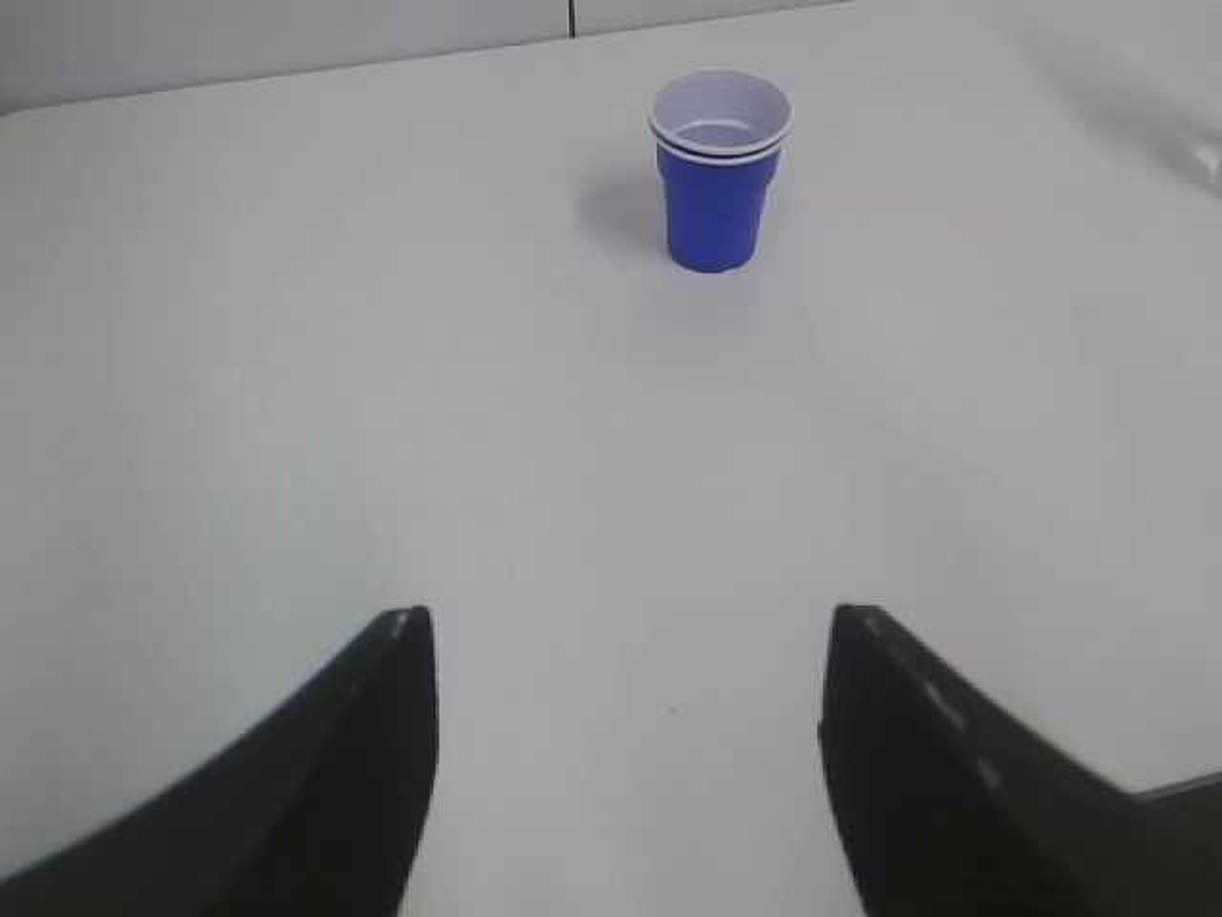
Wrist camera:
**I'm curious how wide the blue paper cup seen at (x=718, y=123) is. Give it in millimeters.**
57 millimeters

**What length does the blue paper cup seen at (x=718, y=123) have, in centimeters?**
10.2 centimeters

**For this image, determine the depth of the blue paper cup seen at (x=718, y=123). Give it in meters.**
0.514 meters

